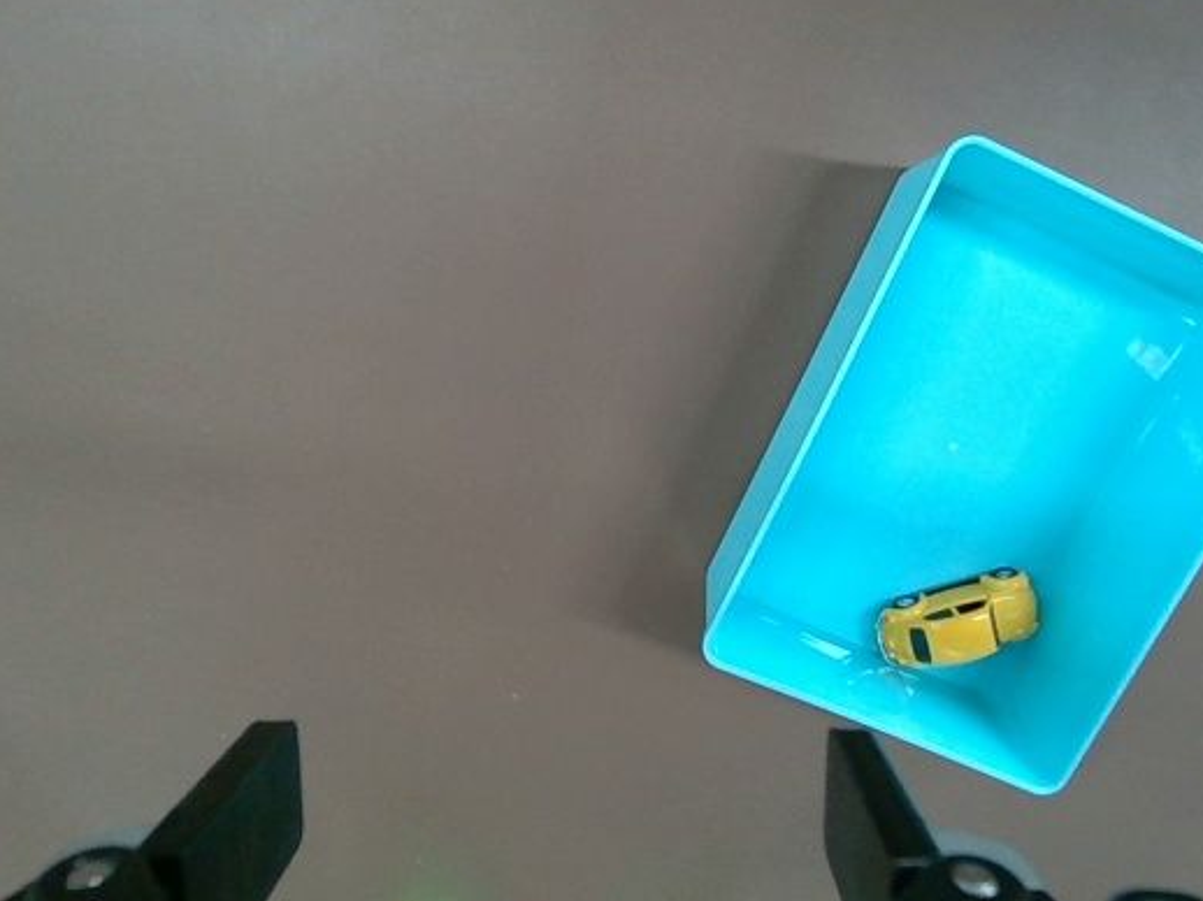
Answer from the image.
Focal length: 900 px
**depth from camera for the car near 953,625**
23.3 inches

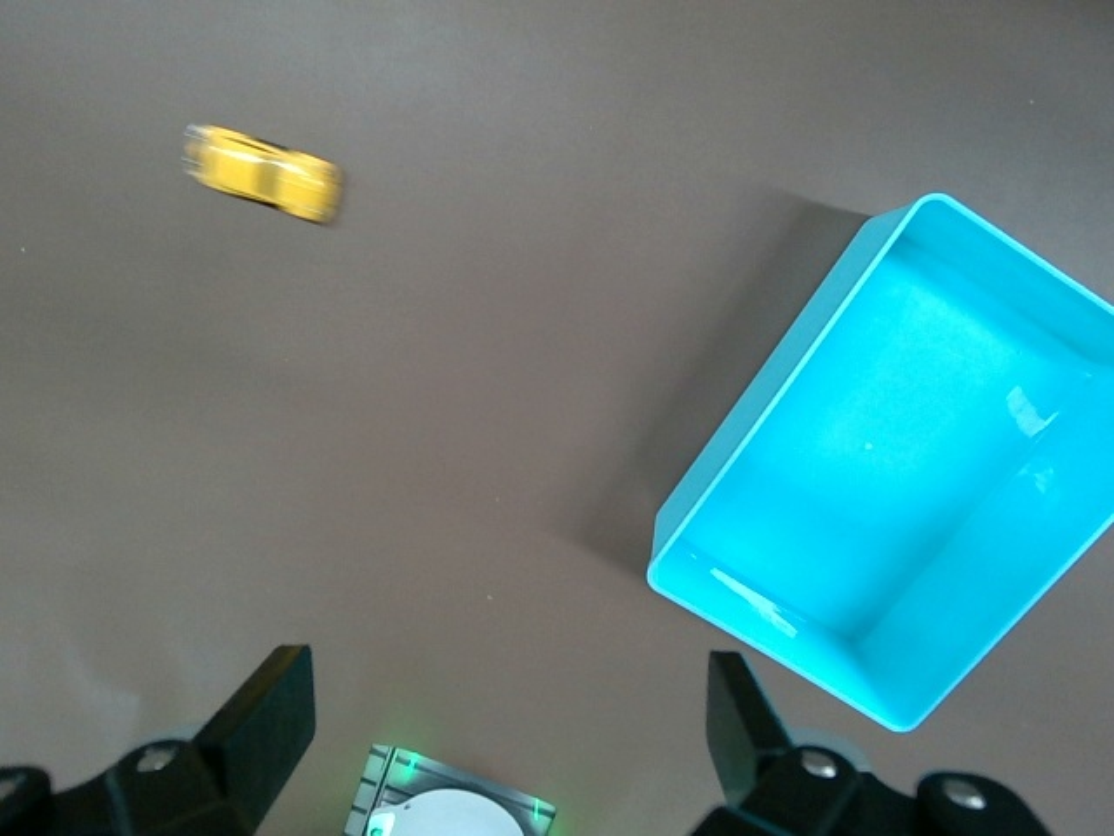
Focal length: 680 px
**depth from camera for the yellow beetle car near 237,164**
20.8 inches

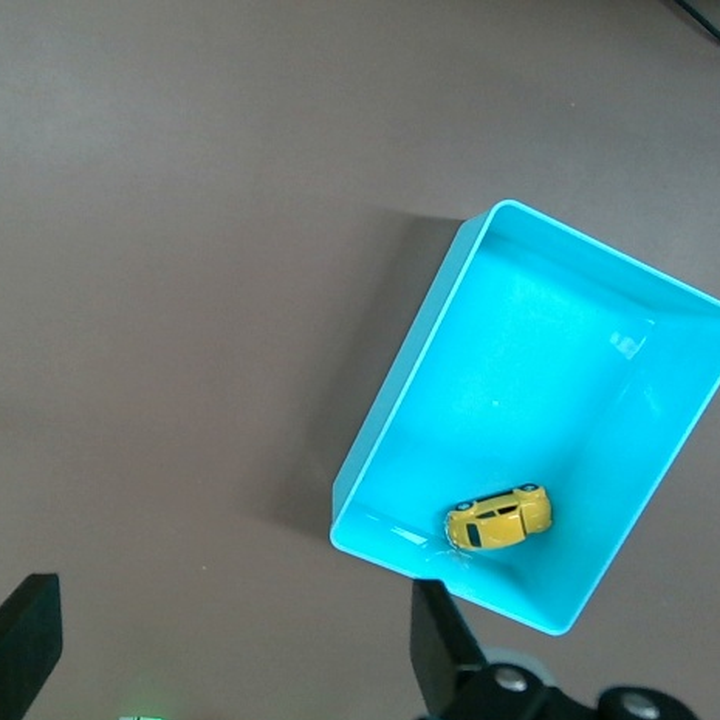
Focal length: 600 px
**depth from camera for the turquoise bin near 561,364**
23.4 inches

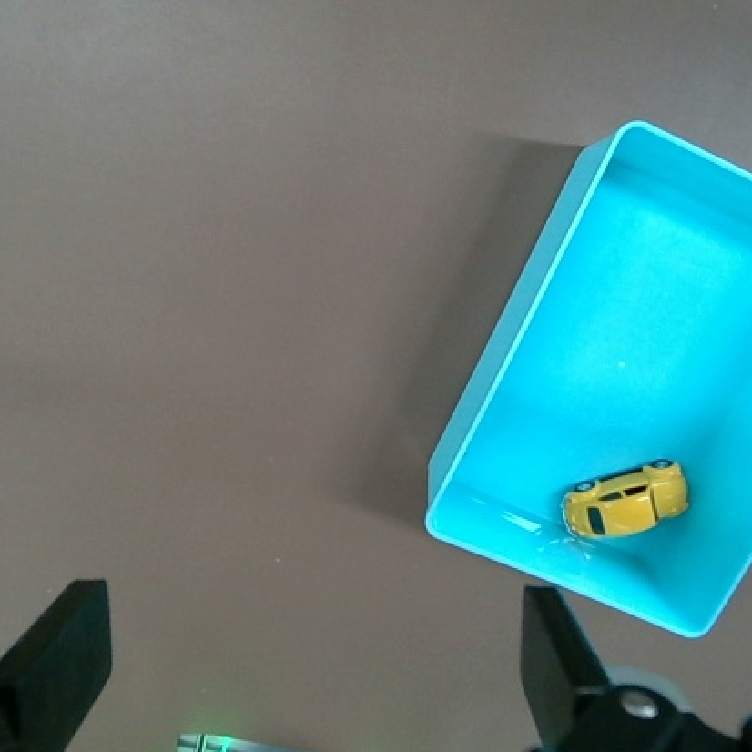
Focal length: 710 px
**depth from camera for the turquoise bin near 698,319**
23.1 inches

